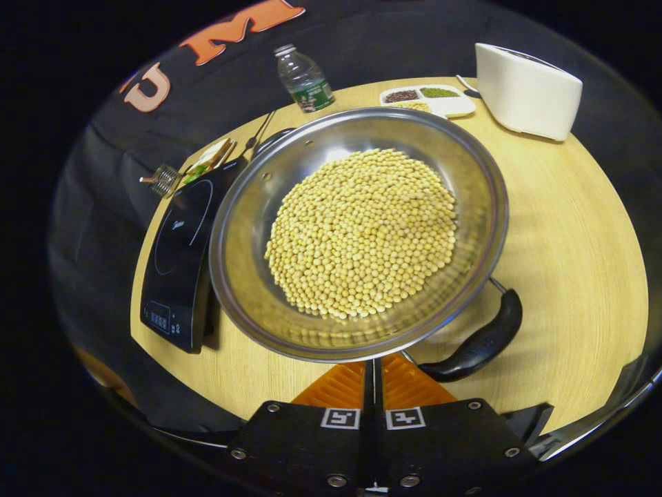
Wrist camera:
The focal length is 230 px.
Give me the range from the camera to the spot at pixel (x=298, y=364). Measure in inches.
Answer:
6.9
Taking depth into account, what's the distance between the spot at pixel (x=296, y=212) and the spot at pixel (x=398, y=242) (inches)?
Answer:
4.3
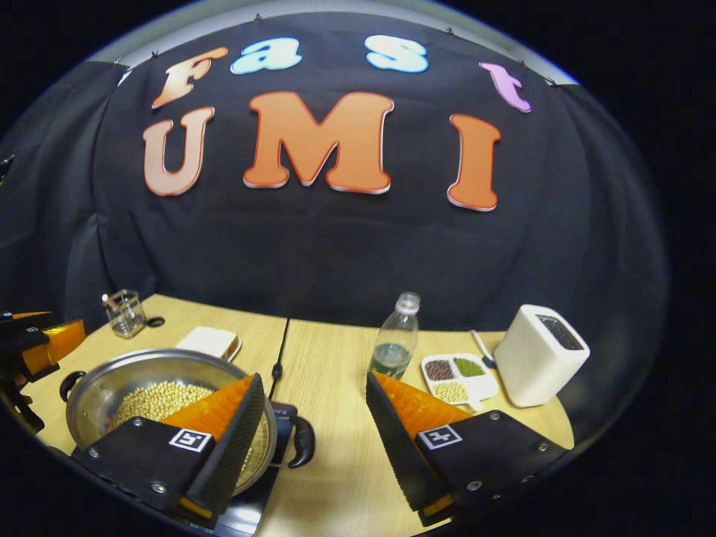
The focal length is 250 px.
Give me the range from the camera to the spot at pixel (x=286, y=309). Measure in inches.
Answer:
24.8
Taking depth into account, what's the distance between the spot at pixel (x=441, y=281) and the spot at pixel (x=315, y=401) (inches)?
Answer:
17.9
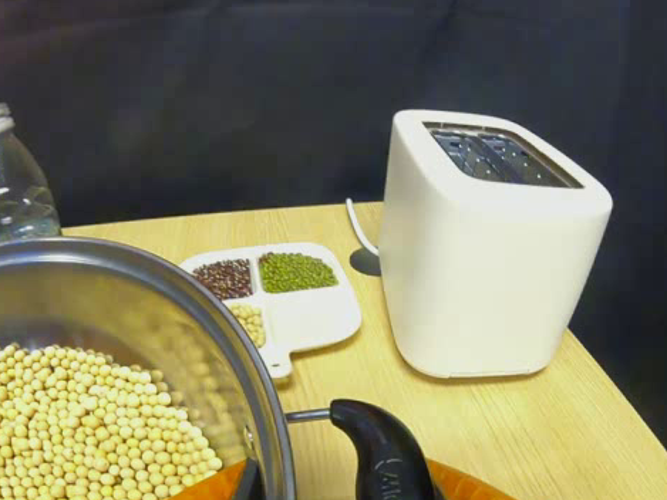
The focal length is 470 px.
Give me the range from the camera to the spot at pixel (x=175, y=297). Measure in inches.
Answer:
6.3
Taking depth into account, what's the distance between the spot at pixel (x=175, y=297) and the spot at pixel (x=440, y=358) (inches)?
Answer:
6.5
